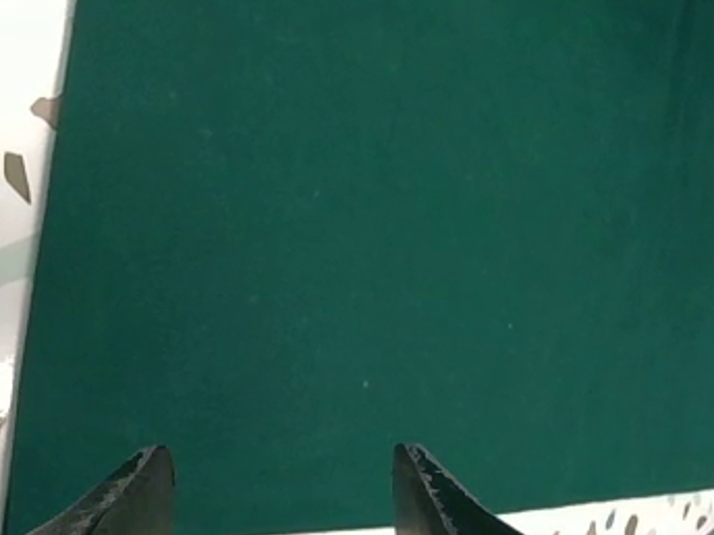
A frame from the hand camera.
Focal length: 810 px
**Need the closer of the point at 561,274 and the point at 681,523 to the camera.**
the point at 561,274

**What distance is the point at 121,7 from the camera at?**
20.9 cm

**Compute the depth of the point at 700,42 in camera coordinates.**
41.6 cm

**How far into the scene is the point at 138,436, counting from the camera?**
22.1 cm

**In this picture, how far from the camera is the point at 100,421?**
21.2 cm

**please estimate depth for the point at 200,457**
23.5 cm

